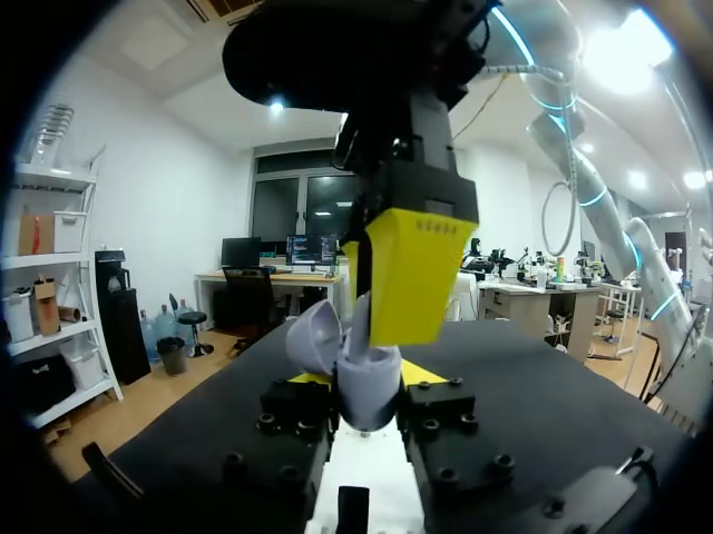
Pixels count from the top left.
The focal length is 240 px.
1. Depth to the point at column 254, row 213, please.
3.14 m.
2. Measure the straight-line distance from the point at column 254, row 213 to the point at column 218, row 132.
It's about 1.35 m.
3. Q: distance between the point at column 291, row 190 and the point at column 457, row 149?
Looks like 2.44 m.
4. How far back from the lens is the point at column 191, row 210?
Its depth is about 2.10 m.
